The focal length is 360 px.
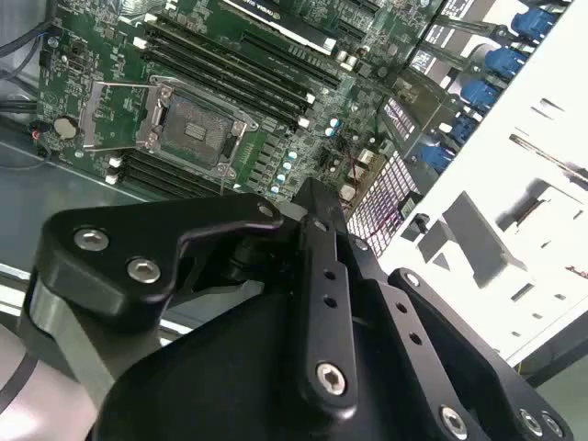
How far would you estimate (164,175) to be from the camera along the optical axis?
0.37 m

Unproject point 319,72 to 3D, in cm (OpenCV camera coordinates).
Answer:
(2.3, -12.5, 31.0)

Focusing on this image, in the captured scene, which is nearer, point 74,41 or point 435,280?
point 74,41

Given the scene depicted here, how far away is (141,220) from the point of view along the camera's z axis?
8.3cm

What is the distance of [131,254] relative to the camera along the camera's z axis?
0.238ft

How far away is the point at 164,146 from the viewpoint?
1.152 feet

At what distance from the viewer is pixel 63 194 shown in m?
0.34

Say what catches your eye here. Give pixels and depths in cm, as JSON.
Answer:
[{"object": "socket", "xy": [197, 129], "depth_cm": 34.2}]

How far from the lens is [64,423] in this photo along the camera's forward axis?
15.13 inches

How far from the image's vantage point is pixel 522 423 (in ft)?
0.24

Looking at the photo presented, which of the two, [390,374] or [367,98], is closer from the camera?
[390,374]

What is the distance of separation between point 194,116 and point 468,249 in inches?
10.69

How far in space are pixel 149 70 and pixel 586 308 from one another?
1.928ft

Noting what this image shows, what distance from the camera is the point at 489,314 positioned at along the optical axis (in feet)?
1.59

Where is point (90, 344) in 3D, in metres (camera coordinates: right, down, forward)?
(-0.036, 0.022, 0.063)

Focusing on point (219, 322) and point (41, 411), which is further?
point (41, 411)

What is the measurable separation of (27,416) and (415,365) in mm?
462

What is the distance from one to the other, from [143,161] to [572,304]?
0.55 meters
